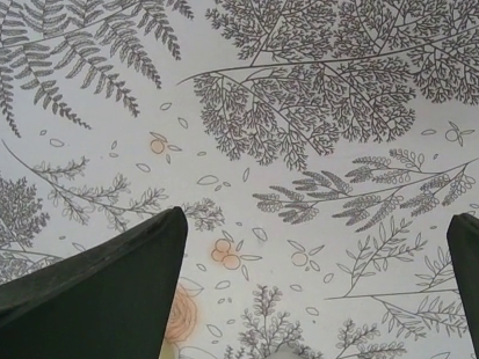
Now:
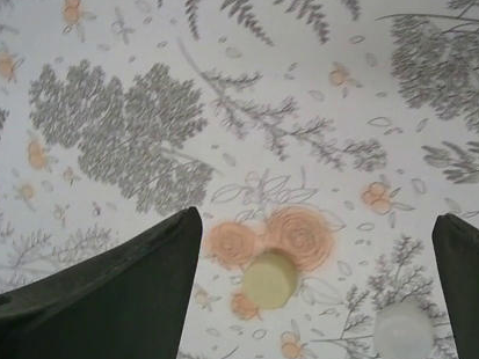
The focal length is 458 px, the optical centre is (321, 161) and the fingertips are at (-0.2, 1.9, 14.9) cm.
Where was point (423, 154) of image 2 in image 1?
[256, 202]
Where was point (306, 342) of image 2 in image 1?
out of view
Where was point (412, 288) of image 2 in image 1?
[283, 336]
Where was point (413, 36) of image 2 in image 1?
[215, 92]
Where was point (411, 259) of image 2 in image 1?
[273, 308]
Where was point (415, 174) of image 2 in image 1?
[253, 223]
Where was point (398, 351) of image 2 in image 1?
out of view
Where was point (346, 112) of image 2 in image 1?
[174, 178]
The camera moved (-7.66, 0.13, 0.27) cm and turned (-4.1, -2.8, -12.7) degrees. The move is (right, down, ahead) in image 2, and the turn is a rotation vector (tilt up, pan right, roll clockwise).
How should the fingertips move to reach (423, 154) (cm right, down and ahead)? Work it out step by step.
Match in image 1: (256, 202)
Lens distortion: small
Corrected for the turn = (256, 202) rotated by (4.1, 2.8, 12.7) degrees = (275, 157)
Disparity in x = 275 − 423 = -148 px
Pixels from centre = 275 − 321 = -46 px
Depth = (focal length × move right − pixels from centre × move ahead) ÷ disparity = (458 × (-7.66) − (-46) × 0.27) ÷ (-148) = (-3508.28 − (-12.42)) ÷ (-148) = -3495.86 ÷ (-148) = 23.6 cm
Right of the camera = (x − centre x) × depth ÷ focal length = (423 − 321) × 23.6 ÷ 458 = 5.3 cm
Down from the camera = (y − centre y) × depth ÷ focal length = (154 − 161) × 23.6 ÷ 458 = -0.4 cm
From the fingertips = (right, down, depth) − fingertips = (5.3, -0.4, 23.6) − (-0.2, 1.9, 14.9) = (5.5, -2.3, 8.7) cm
Would closing now pinch that exact spot? no
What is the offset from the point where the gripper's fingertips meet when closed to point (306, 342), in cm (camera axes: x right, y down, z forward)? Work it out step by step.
Match in image 1: out of view, so can't triangulate
Depth ≈ 27.0 cm
Right of the camera = (x − centre x) × depth ÷ focal length = (306 − 321) × 27.0 ÷ 458 = -0.9 cm
Down from the camera = (y − centre y) × depth ÷ focal length = (342 − 161) × 27.0 ÷ 458 = 10.7 cm
From the fingertips = (right, down, depth) − fingertips = (-0.9, 10.7, 27.0) − (-0.2, 1.9, 14.9) = (-0.7, 8.8, 12.1) cm
Would closing now pinch that exact spot? no
